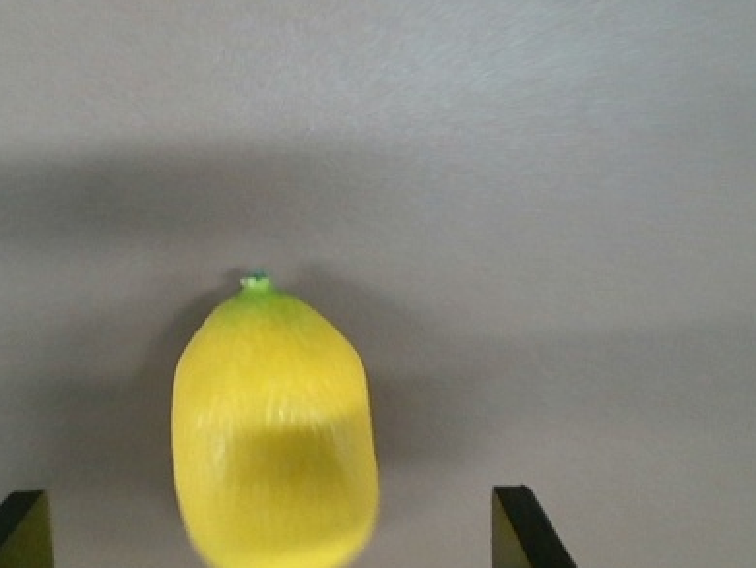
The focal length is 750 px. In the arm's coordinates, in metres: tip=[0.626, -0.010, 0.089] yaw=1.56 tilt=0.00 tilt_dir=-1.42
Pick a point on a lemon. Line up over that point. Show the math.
Lemon: pixel (274, 437)
Spot straight below the gripper: (279, 443)
Error right in the picture ≈ -0.001 m
Error up in the picture ≈ 0.001 m
Picture right, in the arm's axes = (cos(yaw), sin(yaw)) = (cos(1.56), sin(1.56)) = (0.011, 1.000)
Picture up, in the arm's axes = (-sin(yaw), cos(yaw)) = (-1.000, 0.011)
Move = error right · picture right + error up · picture up = -0.001 · (0.011, 1.000) + 0.001 · (-1.000, 0.011) = (-0.001, -0.001) m
New position = tip + move = (0.626, -0.010) + (-0.001, -0.001) = (0.625, -0.011) m
Length of the move = √((-0.001)² + (-0.001)²) = 0.001 m
Lined up already (within 0.02 m)? 0.001 < 0.02, so yes
